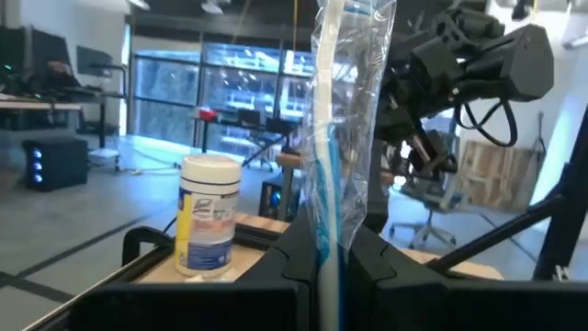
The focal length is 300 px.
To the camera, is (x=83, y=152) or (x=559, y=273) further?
(x=83, y=152)

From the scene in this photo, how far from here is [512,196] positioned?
4.421 meters

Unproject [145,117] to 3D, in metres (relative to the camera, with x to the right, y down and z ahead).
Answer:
(-2.510, -0.855, 4.947)

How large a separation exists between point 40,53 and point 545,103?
6.387 m

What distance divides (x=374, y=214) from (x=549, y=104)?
492.6cm

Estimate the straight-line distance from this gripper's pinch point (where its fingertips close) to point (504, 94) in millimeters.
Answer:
318

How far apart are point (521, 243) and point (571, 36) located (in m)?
2.752

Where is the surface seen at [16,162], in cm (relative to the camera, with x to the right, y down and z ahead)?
(-315.0, -6.9, 332.5)

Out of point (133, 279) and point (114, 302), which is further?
point (133, 279)

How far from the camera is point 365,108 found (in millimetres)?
86

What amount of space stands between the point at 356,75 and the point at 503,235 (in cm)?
62.6

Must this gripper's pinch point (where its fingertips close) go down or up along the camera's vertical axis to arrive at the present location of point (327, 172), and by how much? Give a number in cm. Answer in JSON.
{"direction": "up", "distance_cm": 1.8}

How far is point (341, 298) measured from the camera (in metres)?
0.074

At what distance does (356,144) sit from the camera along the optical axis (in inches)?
3.33

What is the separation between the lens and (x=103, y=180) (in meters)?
3.606

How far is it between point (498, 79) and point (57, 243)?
2775 mm

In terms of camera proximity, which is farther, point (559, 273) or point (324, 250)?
point (559, 273)

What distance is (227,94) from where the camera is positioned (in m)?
4.774

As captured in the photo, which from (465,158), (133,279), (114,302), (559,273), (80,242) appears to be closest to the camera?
(114,302)

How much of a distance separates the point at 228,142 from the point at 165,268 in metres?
4.363

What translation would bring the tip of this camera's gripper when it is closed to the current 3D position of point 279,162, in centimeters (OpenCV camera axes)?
(-11.7, -6.0, 188.3)

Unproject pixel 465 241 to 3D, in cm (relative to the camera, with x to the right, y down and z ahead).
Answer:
(183.6, 78.9, 319.6)

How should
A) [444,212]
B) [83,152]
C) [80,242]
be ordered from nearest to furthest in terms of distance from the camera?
[80,242]
[444,212]
[83,152]

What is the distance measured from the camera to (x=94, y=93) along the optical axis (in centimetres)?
380.9

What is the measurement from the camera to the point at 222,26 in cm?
467.2

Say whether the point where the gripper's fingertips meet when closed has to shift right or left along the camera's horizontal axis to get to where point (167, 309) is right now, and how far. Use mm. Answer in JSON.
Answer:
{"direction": "left", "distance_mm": 25}

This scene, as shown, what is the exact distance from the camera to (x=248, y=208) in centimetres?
333.5
